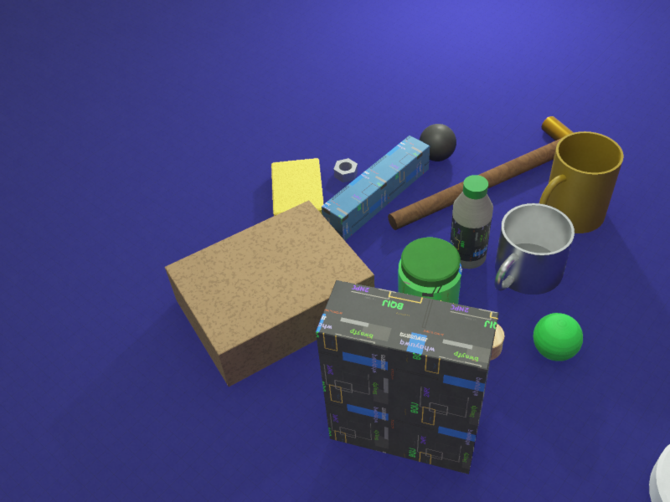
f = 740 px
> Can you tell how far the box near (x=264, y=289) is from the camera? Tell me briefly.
35.3 in or so.
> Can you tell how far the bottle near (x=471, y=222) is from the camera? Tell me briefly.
36.3 in or so.
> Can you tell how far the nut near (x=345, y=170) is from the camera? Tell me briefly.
44.7 in or so.
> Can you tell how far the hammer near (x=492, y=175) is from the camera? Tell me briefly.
42.2 in or so.
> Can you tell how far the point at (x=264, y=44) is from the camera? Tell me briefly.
54.3 in or so.
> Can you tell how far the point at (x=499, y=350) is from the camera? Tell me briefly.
34.9 in or so.
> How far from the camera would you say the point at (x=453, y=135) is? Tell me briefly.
Somewhere near 43.5 in.
